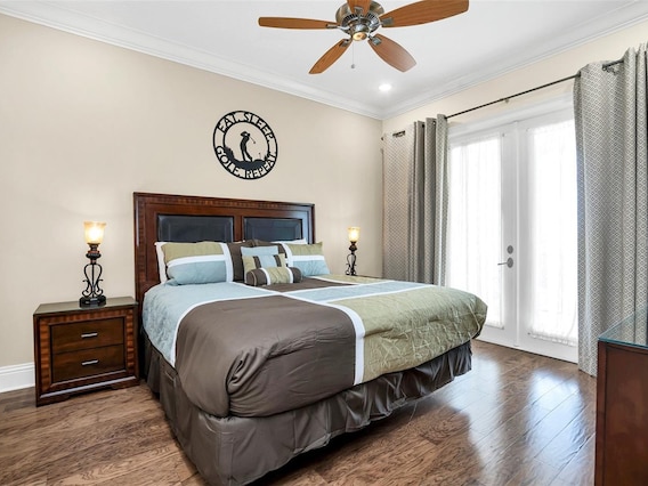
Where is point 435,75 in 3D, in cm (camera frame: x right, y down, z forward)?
(124, -187, 393)

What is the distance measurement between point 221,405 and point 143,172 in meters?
2.48

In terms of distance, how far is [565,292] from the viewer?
130 inches

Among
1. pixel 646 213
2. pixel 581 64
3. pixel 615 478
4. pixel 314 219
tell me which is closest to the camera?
pixel 615 478

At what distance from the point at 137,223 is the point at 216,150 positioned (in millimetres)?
1061

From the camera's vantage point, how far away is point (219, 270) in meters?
2.95

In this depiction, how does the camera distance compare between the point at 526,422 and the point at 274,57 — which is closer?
the point at 526,422

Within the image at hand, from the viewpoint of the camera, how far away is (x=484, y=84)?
381 centimetres

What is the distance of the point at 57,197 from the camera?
8.94ft

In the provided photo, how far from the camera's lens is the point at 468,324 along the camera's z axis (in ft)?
8.08

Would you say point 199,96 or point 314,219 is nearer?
point 199,96

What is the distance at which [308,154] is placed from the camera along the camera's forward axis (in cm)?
423

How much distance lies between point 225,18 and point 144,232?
1.93 metres

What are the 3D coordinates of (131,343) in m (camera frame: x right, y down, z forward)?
(-1.46, 0.76, 2.60)

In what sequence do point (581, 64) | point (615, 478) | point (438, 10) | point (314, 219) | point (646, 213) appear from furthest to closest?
point (314, 219), point (581, 64), point (646, 213), point (438, 10), point (615, 478)

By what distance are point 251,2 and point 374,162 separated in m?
2.67

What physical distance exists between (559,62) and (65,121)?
14.1 feet

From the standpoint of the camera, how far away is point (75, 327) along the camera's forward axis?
7.86 feet

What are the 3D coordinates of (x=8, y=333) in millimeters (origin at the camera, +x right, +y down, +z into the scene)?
(-2378, 683, 2562)

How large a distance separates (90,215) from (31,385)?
54.3 inches

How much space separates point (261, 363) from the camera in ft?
4.61

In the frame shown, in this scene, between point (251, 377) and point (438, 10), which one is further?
point (438, 10)

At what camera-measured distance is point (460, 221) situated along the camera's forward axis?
13.6 ft
